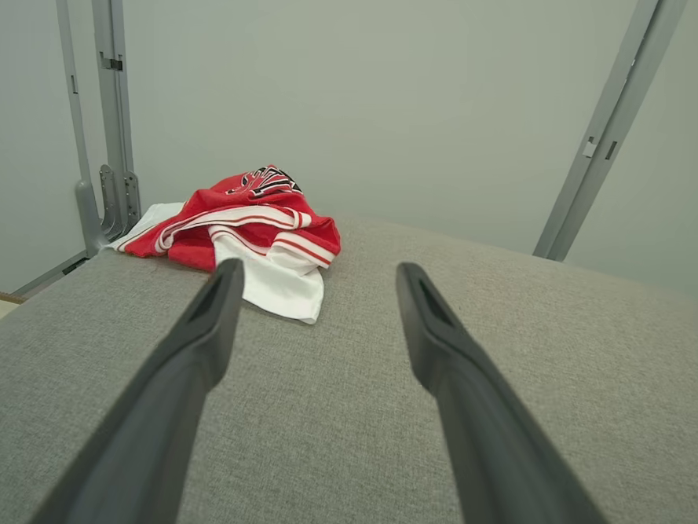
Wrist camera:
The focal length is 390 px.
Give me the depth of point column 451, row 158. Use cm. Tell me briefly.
Looks like 73.6 centimetres.
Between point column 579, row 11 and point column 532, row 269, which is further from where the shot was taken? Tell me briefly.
Point column 579, row 11 is deeper.
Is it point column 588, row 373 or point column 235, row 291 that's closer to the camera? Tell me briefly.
Point column 235, row 291.
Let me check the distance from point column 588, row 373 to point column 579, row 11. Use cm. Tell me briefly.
Estimated: 58.6 centimetres.
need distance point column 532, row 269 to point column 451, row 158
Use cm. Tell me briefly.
approx 32.2 centimetres
